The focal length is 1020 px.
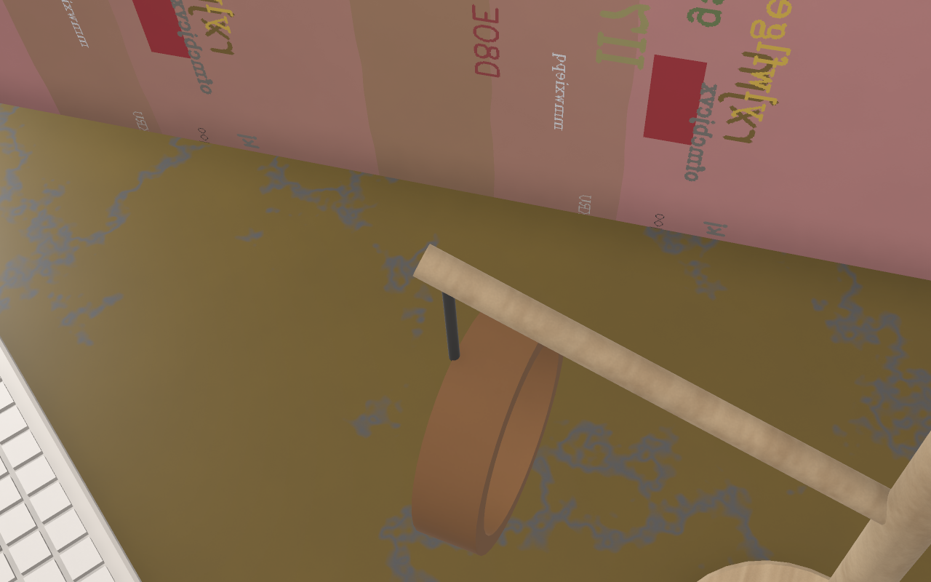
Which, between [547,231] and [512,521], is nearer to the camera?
[512,521]

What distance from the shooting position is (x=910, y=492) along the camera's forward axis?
289 mm

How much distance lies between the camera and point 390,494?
536mm

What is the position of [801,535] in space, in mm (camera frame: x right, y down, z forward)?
(168, 122, 513)

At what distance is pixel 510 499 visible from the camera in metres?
0.402

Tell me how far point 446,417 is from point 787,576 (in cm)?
23.7

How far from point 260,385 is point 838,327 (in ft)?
1.082

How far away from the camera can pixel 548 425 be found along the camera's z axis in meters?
0.555

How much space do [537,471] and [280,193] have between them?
25.5 centimetres

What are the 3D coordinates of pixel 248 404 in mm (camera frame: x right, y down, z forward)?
(-121, 63, 571)

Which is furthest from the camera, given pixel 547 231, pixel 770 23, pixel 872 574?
pixel 547 231

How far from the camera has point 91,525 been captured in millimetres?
517

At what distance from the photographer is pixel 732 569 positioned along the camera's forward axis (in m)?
0.490

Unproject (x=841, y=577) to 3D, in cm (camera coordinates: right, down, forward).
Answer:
(12.8, 9.8, 34.9)

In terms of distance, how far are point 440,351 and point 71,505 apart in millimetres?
211

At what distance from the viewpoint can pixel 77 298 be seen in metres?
0.620

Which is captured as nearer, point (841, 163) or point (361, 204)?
point (841, 163)

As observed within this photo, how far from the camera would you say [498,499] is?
401 millimetres

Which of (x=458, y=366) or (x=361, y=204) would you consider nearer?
(x=458, y=366)

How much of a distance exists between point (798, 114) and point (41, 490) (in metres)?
0.438

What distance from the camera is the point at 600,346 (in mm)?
304

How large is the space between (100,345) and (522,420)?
0.984 ft

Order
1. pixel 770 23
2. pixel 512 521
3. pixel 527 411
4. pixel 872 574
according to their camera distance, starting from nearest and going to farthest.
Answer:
pixel 872 574 < pixel 527 411 < pixel 770 23 < pixel 512 521
